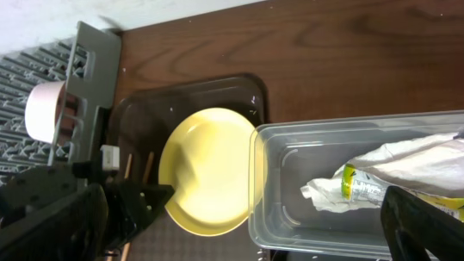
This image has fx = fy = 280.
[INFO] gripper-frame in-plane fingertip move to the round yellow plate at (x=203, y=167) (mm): left: 60, down: 199
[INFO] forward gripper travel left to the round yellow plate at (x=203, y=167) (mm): 291
